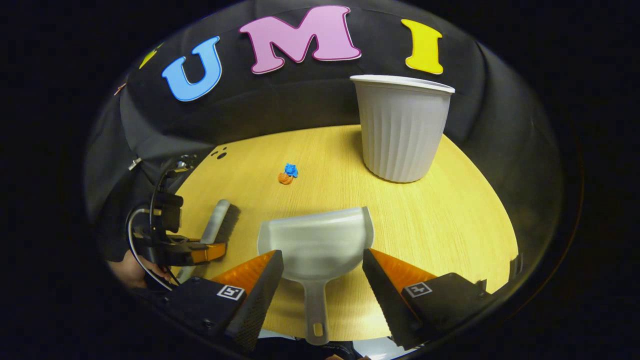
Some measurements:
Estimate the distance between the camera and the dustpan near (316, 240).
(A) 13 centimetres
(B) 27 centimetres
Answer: B
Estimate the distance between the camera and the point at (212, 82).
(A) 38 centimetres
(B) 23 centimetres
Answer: A
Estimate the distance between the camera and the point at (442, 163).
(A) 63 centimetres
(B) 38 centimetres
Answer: B
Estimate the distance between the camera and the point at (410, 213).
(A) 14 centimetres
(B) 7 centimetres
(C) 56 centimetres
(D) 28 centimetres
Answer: D
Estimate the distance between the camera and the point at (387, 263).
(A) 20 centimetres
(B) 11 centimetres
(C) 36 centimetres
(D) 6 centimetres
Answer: B
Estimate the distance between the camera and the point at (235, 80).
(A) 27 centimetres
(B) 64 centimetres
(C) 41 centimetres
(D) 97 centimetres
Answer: C
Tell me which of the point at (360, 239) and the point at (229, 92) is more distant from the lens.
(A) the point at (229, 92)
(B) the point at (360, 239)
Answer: A
